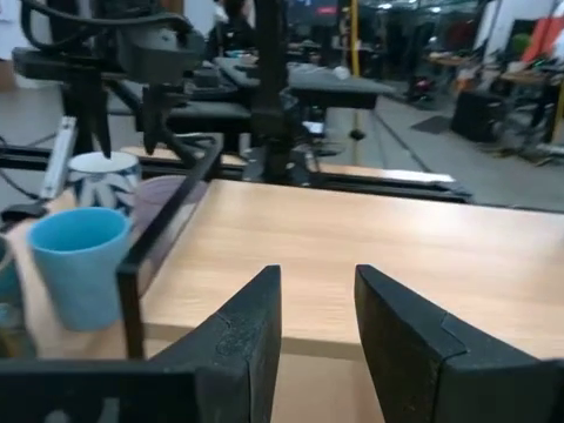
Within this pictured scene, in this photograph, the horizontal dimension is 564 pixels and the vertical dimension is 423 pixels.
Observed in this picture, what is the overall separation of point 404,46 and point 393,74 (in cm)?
35.6

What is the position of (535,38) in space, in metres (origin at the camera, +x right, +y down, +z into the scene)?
(2.521, -1.725, 3.722)

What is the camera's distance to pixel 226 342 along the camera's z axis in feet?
0.204

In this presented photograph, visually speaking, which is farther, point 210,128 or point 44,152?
point 210,128

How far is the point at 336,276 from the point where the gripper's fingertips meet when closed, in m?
0.138

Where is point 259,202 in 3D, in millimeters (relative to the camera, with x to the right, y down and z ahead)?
(-20, -8, 334)

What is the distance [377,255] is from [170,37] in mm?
261

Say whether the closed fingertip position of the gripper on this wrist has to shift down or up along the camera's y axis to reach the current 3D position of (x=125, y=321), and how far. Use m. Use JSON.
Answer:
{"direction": "down", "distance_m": 0.034}

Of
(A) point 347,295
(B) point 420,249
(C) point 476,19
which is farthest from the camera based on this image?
(C) point 476,19

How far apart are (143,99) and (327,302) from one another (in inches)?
12.03

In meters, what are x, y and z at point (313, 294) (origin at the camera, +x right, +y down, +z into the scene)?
(0.018, 0.049, 0.225)

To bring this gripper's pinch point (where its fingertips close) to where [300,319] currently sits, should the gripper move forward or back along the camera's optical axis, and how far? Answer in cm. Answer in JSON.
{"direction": "forward", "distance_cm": 9.6}

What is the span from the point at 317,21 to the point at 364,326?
106.1cm

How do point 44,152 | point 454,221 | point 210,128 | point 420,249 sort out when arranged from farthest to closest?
point 210,128 → point 44,152 → point 454,221 → point 420,249

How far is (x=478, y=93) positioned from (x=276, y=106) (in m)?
3.914

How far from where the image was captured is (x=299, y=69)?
127.5 centimetres

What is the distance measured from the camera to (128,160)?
50.4cm

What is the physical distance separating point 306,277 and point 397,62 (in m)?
5.222

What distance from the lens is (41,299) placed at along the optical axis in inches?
16.20

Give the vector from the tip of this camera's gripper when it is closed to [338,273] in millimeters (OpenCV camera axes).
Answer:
(25, 21, 139)

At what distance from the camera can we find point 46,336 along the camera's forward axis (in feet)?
1.197

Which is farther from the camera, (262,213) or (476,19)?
(476,19)

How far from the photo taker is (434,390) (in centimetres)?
6.1

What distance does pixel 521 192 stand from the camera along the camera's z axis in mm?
2763

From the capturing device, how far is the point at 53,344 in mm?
356

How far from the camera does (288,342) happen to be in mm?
194
